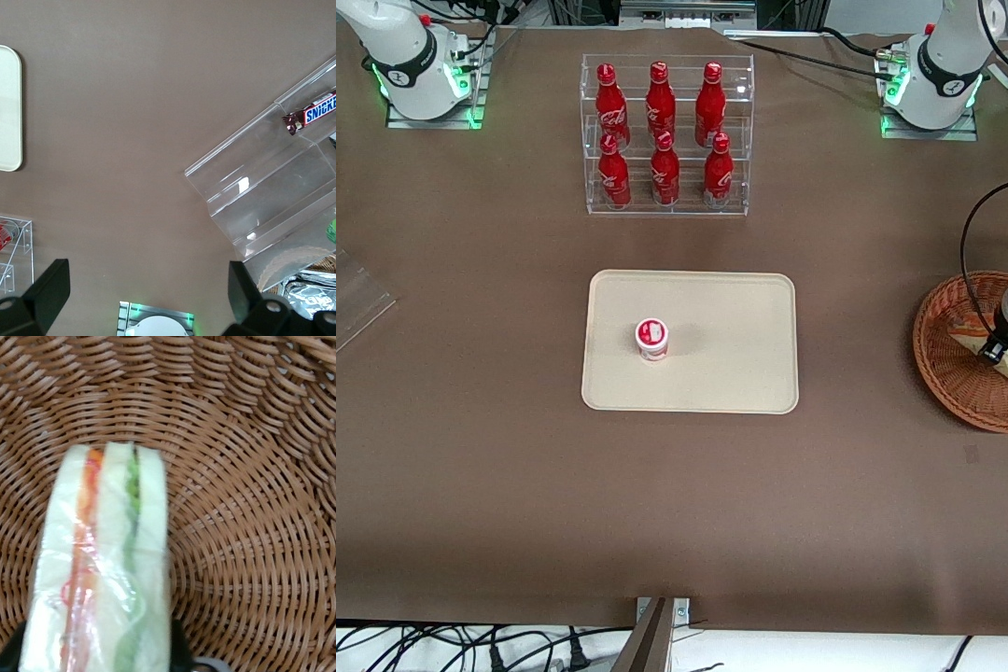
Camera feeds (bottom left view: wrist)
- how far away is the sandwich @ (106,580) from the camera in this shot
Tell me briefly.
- Around 13.4 cm.
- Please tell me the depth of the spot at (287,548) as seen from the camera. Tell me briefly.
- Estimated at 20.0 cm.
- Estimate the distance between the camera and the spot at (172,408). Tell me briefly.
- The spot at (172,408) sits about 20.1 cm away.
